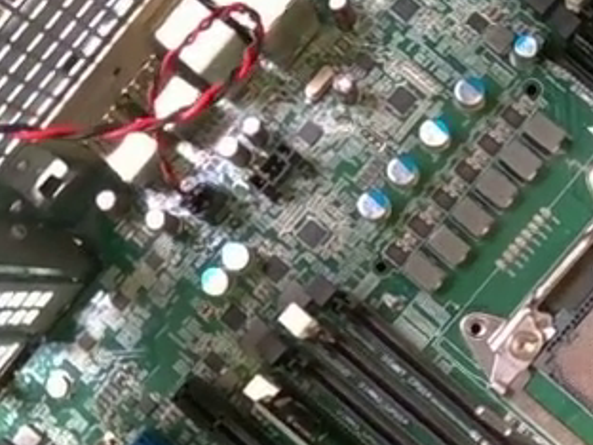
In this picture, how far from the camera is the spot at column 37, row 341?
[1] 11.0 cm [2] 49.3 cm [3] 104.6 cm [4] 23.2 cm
4
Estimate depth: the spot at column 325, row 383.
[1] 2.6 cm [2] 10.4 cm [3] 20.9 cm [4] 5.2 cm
3
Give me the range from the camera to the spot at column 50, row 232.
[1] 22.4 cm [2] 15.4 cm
1
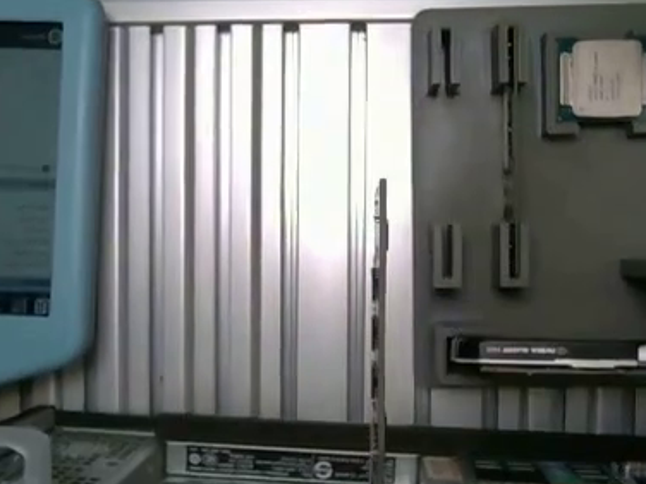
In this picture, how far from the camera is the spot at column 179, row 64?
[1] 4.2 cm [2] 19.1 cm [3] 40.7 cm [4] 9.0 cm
3
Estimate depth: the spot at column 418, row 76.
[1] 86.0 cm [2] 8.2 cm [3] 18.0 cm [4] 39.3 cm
4
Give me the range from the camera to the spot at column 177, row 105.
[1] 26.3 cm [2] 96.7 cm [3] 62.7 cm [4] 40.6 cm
4
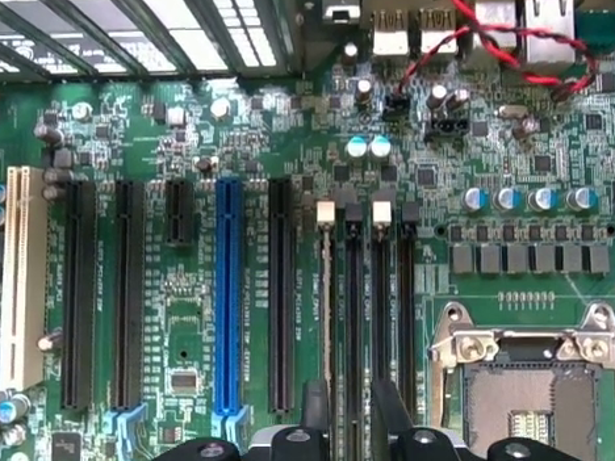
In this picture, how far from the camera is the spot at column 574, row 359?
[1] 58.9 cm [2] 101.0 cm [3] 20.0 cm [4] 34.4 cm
3
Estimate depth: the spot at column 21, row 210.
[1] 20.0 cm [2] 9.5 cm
1
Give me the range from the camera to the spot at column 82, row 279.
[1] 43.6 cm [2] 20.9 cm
2
